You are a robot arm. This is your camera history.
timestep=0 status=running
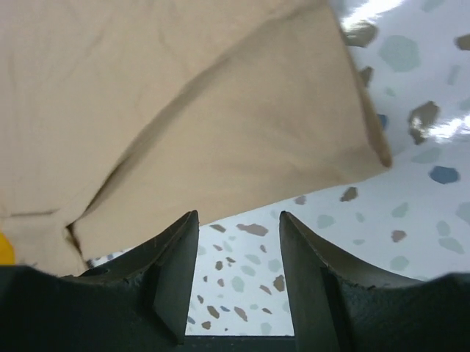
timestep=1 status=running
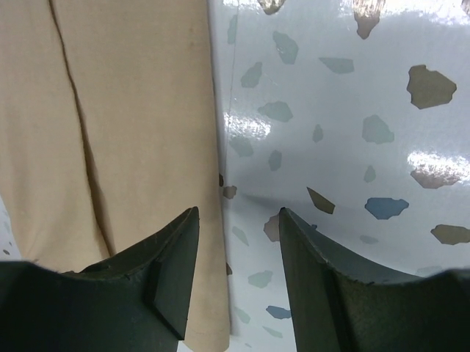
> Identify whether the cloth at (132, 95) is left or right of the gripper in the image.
left
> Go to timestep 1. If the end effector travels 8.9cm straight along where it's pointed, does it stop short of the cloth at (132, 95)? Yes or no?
no
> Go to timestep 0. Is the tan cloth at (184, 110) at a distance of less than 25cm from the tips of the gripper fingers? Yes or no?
yes
